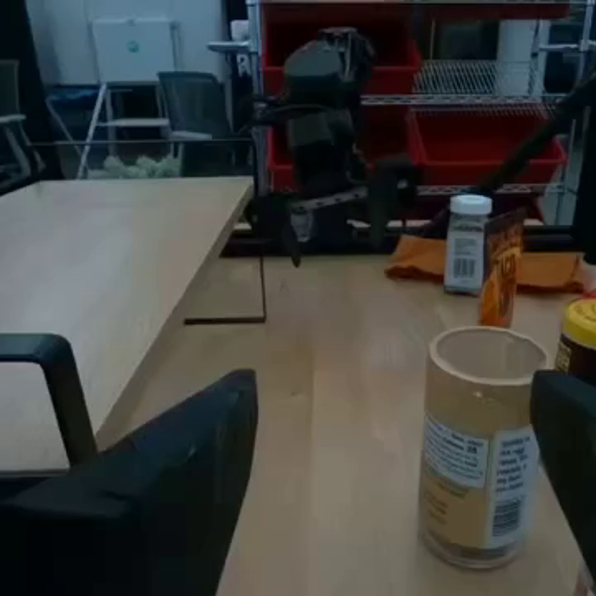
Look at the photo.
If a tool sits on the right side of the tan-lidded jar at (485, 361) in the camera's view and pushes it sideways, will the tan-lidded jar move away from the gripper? no
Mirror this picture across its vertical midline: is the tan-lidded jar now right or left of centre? left
